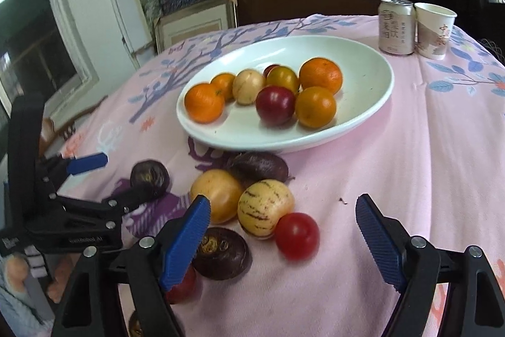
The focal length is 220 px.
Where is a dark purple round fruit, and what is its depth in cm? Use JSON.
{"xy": [275, 102], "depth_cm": 19.7}
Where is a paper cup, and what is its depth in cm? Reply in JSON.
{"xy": [435, 21], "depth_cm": 23.7}
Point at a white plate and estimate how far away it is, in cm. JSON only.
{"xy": [367, 74], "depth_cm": 25.6}
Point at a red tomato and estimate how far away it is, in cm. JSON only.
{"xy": [297, 235], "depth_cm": 12.1}
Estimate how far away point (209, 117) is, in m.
0.225
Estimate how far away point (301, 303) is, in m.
0.108
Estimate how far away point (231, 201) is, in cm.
15.2
